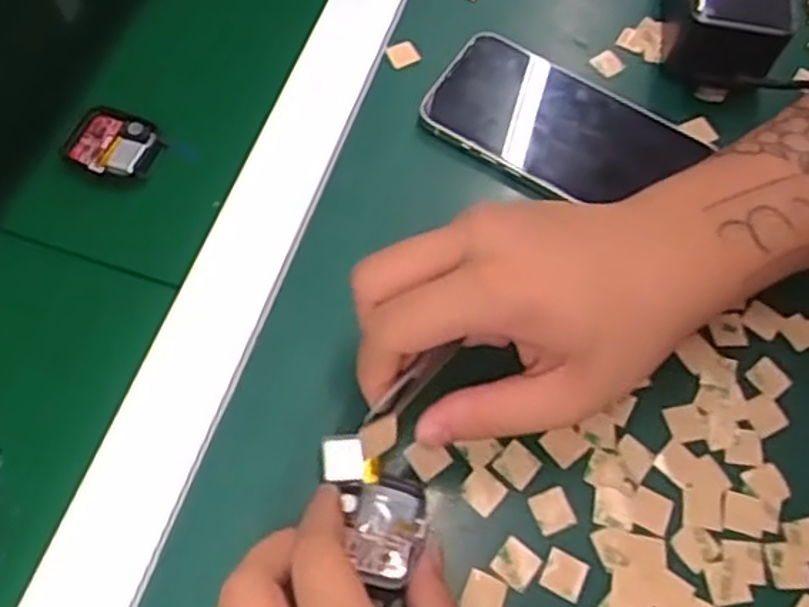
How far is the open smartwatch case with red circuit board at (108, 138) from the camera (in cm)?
42.5
